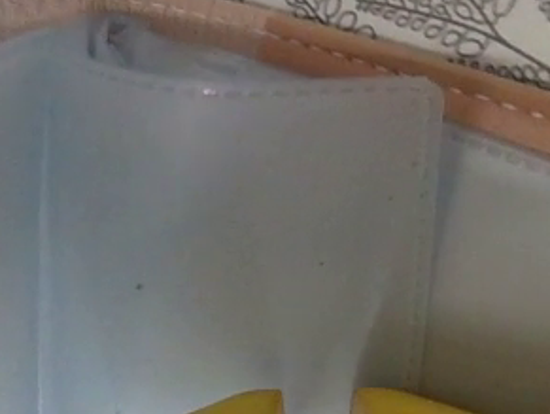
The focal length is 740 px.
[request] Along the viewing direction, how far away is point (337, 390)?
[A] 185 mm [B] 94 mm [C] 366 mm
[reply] B
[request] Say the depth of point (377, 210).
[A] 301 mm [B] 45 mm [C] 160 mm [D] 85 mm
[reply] D
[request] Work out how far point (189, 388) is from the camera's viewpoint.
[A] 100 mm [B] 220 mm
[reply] A
